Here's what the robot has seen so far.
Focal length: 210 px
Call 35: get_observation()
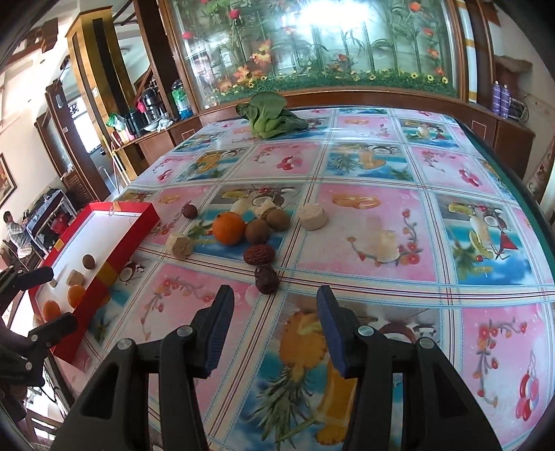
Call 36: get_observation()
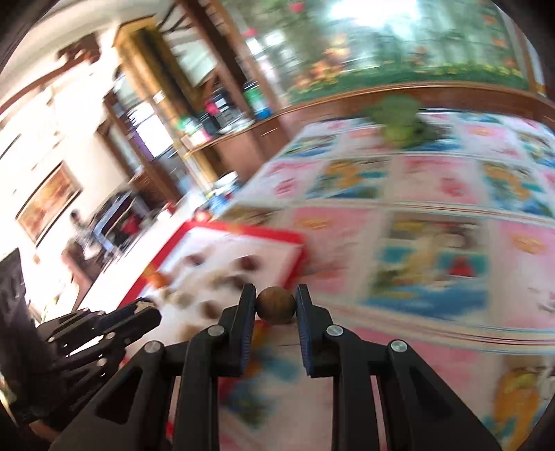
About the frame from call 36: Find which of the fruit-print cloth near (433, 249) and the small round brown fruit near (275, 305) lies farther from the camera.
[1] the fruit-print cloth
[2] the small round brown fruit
1
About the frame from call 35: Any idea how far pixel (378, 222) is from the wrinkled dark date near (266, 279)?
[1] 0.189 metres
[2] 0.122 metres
2
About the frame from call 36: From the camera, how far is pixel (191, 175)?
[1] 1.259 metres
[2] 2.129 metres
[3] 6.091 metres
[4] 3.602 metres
2
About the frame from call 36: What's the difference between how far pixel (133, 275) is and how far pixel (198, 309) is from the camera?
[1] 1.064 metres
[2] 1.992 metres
2
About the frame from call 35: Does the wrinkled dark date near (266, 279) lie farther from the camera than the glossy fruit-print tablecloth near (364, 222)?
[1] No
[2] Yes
1
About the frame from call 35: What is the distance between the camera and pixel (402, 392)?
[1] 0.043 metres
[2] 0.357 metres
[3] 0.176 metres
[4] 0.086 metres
4
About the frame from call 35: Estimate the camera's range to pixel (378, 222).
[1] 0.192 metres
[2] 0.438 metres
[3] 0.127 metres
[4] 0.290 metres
1
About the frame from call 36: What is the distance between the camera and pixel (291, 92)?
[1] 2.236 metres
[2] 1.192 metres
2
